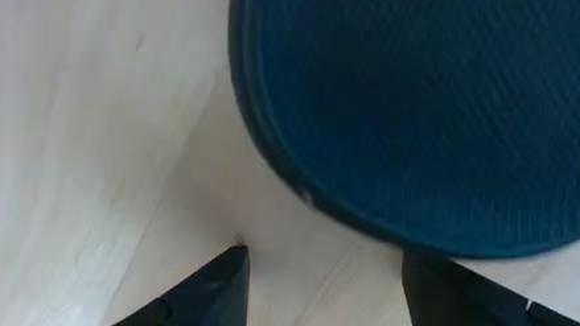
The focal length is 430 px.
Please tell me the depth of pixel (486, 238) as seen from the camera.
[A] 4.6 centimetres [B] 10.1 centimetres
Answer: B
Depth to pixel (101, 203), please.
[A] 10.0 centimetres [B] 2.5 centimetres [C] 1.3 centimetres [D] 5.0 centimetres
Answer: A
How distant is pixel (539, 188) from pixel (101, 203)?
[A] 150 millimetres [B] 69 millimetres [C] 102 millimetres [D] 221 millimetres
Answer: C
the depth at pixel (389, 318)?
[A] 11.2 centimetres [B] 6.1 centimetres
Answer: A
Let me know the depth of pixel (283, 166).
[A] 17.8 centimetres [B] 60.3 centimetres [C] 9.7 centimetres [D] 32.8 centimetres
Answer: C
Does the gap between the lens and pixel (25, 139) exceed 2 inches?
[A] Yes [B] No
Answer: A
